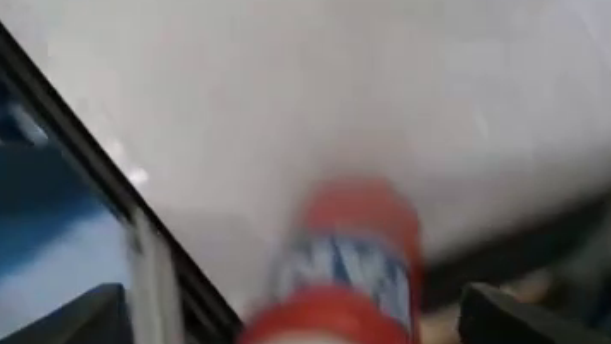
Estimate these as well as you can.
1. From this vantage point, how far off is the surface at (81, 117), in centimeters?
31.4 cm
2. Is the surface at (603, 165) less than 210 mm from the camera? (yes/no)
No
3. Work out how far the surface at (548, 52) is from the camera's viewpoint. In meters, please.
0.252 m
